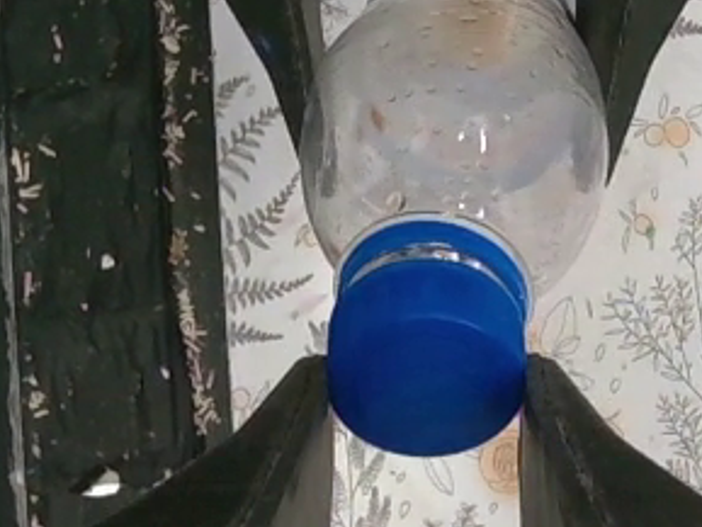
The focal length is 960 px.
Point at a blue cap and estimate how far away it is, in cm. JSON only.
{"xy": [426, 341], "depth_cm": 13.3}
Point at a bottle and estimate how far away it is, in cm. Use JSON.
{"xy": [453, 144], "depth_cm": 15.9}
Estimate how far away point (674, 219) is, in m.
0.409
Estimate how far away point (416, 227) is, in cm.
14.7
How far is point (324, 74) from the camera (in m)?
0.180
